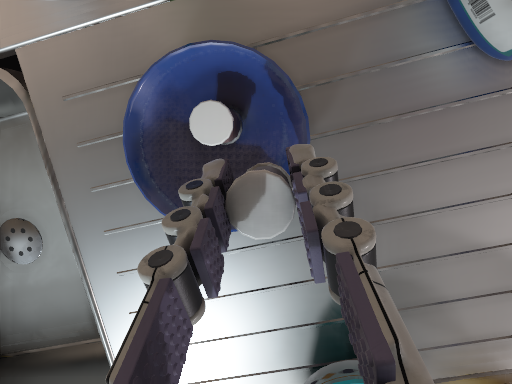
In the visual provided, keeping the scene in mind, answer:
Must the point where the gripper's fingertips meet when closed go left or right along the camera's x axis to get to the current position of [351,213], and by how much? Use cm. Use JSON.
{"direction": "right", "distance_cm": 3.1}

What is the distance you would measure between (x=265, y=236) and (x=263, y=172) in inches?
1.06

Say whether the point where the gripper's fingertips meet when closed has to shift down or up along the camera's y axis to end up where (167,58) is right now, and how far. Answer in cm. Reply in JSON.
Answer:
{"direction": "up", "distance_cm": 8.3}

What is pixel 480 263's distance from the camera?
26.5cm

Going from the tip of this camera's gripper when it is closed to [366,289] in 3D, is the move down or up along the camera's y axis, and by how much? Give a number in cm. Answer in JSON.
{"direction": "down", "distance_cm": 2.3}

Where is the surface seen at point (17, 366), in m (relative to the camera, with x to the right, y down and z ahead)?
(-0.343, 0.251, 0.467)

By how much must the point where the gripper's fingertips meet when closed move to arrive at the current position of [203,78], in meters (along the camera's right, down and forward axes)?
(-0.040, -0.082, 0.087)

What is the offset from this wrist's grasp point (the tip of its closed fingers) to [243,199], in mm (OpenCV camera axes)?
(-7, 4, -15)

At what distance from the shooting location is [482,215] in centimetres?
25.9

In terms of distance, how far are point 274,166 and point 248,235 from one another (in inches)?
2.10

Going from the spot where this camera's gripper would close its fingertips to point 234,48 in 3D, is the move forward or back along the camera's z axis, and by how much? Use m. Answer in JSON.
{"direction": "forward", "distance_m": 0.051}

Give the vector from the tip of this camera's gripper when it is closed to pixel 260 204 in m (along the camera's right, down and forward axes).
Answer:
(0.000, 0.006, -0.015)

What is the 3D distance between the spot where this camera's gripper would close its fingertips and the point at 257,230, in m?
0.022

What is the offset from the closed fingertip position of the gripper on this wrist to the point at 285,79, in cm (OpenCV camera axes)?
(1.6, -6.8, 5.0)

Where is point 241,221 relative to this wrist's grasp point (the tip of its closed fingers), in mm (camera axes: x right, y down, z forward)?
(-8, 13, -13)

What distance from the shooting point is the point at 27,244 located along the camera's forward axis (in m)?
0.469

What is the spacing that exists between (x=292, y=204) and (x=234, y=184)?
25mm

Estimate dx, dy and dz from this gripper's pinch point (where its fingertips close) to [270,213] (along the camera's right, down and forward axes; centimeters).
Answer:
(0.4, 1.0, -1.5)

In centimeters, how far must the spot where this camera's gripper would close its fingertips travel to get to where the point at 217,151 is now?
12.6

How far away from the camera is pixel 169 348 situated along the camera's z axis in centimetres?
8.4
